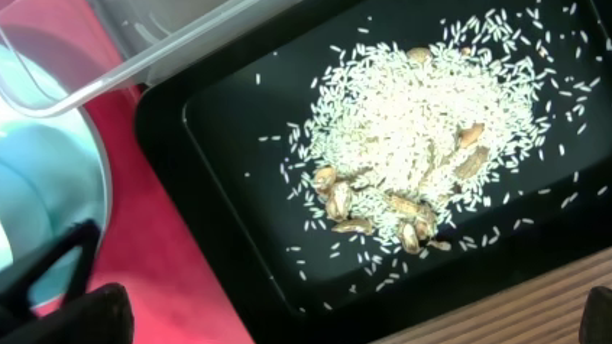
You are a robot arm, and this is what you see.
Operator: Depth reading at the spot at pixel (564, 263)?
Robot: 242 millimetres
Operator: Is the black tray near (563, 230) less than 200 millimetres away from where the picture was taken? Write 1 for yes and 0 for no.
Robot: 0
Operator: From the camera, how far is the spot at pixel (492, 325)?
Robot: 299 millimetres
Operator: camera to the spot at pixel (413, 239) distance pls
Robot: 290 millimetres
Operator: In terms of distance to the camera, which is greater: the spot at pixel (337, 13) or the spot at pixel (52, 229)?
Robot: the spot at pixel (52, 229)
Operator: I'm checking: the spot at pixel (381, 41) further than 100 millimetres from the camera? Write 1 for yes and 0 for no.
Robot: 1
